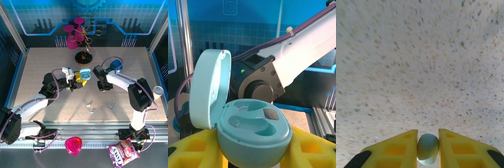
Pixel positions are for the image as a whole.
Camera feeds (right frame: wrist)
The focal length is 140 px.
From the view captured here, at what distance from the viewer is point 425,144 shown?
0.085m

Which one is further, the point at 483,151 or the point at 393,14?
the point at 393,14

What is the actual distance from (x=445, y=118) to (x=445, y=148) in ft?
0.237

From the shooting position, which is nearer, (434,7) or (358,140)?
(434,7)

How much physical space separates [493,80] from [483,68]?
0.017m

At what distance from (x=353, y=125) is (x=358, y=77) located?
0.046m

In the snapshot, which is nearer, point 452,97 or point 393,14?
point 393,14

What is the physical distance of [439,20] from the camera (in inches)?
4.38

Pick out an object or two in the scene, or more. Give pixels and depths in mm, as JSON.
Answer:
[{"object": "bare counter", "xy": [425, 52], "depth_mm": 117}]

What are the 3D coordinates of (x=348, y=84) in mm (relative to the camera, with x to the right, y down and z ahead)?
(-61, 0, 119)

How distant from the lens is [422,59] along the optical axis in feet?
0.389

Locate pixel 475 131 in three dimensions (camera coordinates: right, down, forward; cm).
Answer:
(5.9, 5.0, 14.2)

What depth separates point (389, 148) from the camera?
0.234 ft

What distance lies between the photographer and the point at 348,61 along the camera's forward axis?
11.4 centimetres

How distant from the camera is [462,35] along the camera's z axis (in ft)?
0.379

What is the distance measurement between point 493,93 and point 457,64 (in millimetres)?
49

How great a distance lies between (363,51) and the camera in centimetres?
11.3

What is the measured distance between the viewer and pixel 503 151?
0.152 m
